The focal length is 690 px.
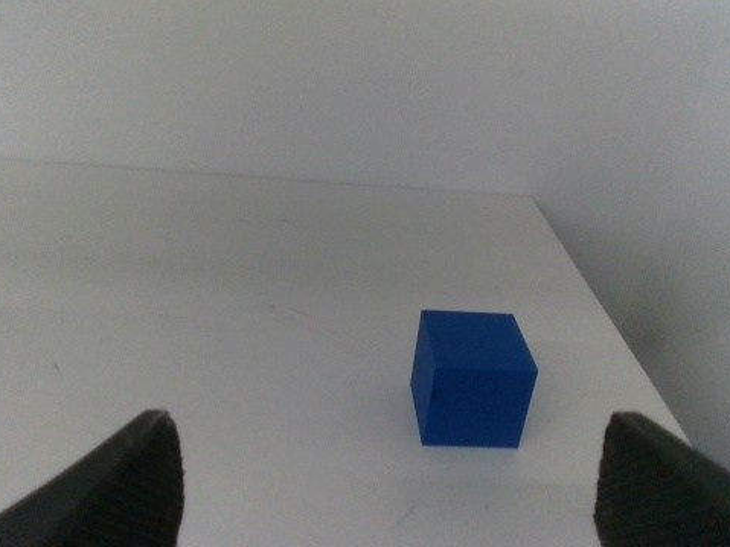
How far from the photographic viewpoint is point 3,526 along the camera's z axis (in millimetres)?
78

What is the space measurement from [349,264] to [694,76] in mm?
356

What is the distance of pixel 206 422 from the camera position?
1.128 ft

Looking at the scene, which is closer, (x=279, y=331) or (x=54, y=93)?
(x=279, y=331)

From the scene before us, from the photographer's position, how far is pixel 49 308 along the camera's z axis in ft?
1.376

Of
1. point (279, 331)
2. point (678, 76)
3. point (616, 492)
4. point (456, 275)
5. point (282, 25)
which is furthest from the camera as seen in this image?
point (678, 76)

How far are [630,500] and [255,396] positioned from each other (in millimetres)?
277

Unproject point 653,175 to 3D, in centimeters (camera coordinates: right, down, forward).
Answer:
(26.9, -9.1, 65.3)

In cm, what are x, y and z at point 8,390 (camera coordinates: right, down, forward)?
(-18.3, 6.0, 35.1)

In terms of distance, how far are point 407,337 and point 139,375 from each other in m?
0.161

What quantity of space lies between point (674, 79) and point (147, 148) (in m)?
0.469

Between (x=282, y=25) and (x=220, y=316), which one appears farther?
(x=282, y=25)

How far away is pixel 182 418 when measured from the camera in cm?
34.5

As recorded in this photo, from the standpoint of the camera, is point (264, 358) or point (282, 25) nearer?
point (264, 358)

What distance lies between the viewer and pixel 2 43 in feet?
1.863

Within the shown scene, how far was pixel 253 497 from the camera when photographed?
30.4cm

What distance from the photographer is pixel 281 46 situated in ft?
1.895

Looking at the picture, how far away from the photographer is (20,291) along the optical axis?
0.434 meters

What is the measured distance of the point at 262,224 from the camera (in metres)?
0.553

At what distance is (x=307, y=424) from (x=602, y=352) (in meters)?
0.201

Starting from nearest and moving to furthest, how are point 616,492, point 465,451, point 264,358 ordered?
point 616,492, point 465,451, point 264,358

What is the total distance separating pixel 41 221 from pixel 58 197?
49 mm

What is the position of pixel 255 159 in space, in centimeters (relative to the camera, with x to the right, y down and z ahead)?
(-10.0, -10.4, 62.4)
